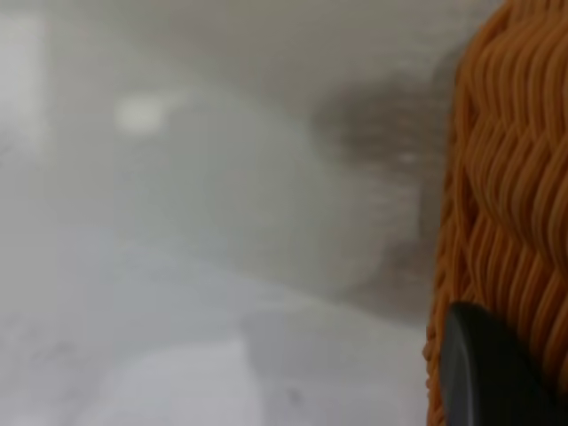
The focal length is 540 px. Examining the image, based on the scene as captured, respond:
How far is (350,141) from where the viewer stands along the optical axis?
0.556ft

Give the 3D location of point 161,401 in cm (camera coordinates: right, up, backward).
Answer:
(-4.2, -5.9, -17.8)

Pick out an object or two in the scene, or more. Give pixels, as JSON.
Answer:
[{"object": "woven wall", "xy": [515, 177]}]

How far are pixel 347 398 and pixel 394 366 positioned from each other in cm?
2.2

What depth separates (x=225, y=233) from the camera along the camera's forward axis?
0.548ft

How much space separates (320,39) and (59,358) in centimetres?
12.0

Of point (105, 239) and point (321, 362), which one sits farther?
point (321, 362)

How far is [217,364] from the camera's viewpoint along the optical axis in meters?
0.182

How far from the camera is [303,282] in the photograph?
0.183 m

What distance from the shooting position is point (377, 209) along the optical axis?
0.595 feet

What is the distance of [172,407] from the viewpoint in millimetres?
181

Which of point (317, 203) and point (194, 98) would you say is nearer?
point (194, 98)

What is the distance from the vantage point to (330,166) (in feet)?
0.558

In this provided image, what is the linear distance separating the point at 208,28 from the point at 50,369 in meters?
0.108

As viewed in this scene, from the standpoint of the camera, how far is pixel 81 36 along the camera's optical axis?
0.443ft

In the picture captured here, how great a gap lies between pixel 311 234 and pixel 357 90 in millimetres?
47

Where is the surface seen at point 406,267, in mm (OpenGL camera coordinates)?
(42, -17, -194)

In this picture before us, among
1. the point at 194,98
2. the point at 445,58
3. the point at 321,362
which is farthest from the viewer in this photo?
the point at 321,362
